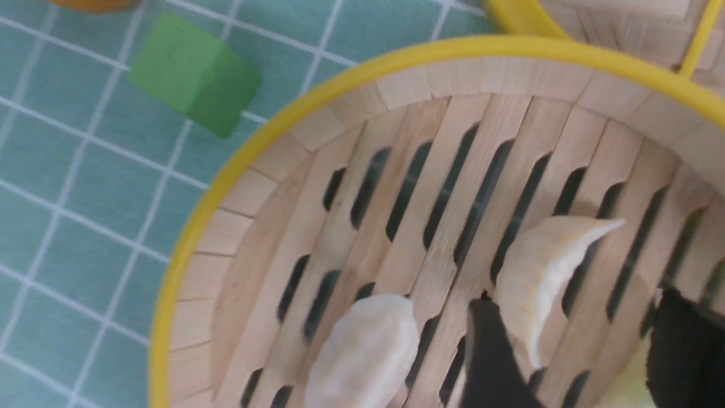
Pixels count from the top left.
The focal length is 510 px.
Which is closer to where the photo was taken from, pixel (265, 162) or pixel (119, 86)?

From the camera's viewpoint, the closer of pixel (265, 162) and pixel (119, 86) is pixel (265, 162).

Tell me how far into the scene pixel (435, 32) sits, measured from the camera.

The camera is separated from pixel (435, 32) by 9.1 in.

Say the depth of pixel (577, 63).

Along the camera's viewing axis, pixel (577, 63) is 6.2 in out.

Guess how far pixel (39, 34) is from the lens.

Pixel (39, 34) has a depth from the camera of 10.8 in.

